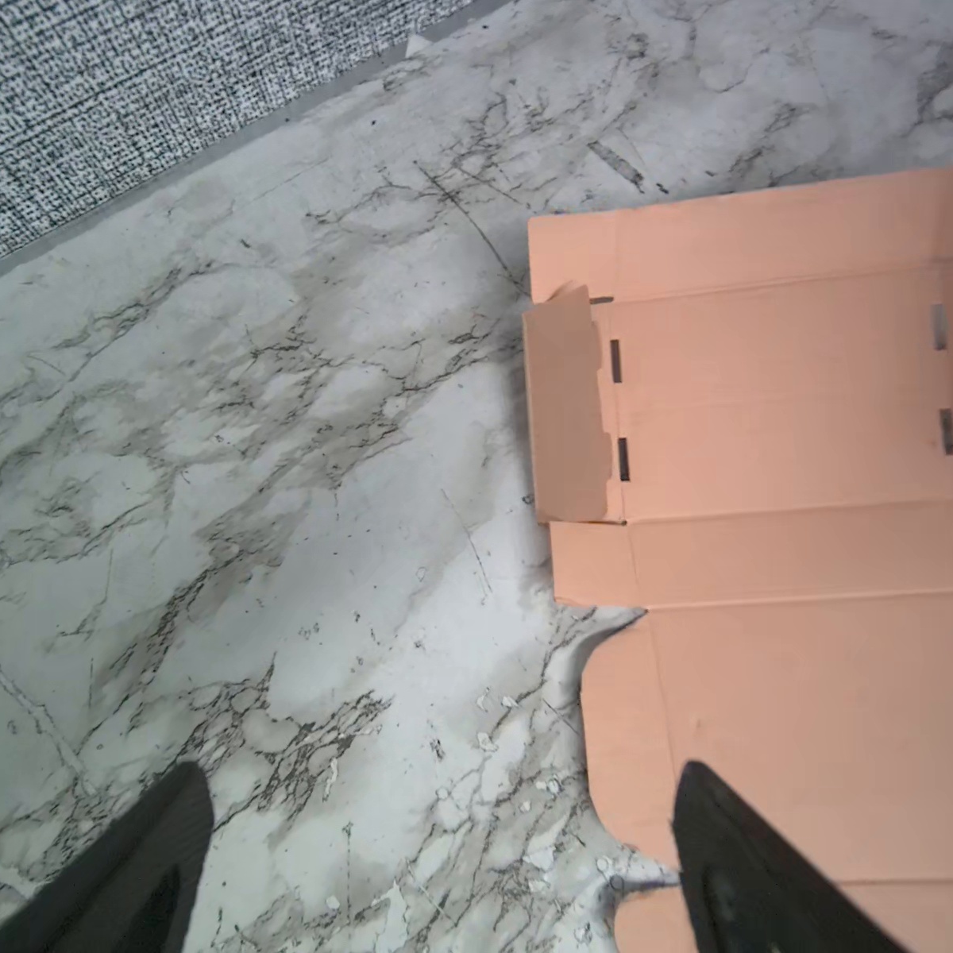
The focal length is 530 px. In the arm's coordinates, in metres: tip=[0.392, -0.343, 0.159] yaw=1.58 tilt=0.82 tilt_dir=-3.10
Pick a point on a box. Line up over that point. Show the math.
Box: at (843, 425)
Where the gripper would land: (441, 737)
Offset right in the picture ≈ 0.192 m
Offset up in the picture ≈ 0.126 m
Picture right, in the arm's axes = (cos(yaw), sin(yaw)) = (cos(1.58), sin(1.58)) = (-0.009, 1.000)
Picture up, in the arm's axes = (-sin(yaw), cos(yaw)) = (-1.000, -0.009)
Move = offset right × picture right + offset up × picture up = 0.192 × (-0.009, 1.000) + 0.126 × (-1.000, -0.009) = (-0.128, 0.191) m
Target = tip + move = (0.392, -0.343) + (-0.128, 0.191) = (0.264, -0.152) m
Distance to move = √((-0.128)² + 0.191²) = 0.230 m
Already lined up (within 0.02 m)? 0.230 ≥ 0.02, so no
